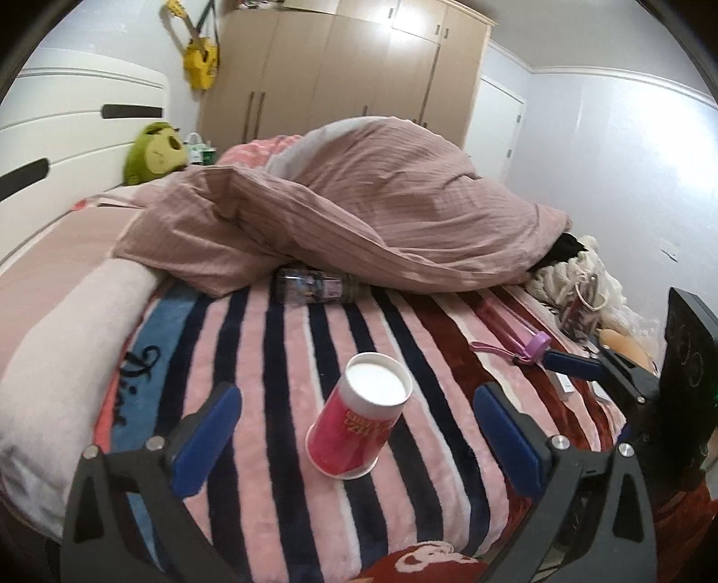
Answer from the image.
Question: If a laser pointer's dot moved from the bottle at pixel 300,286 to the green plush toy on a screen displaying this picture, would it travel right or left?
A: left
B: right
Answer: A

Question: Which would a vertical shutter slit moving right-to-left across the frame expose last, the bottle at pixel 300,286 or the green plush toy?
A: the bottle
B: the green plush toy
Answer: B

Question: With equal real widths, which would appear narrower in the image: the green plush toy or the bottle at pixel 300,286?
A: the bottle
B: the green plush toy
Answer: B

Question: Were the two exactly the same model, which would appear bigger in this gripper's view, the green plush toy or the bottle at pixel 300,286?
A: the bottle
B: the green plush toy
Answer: A

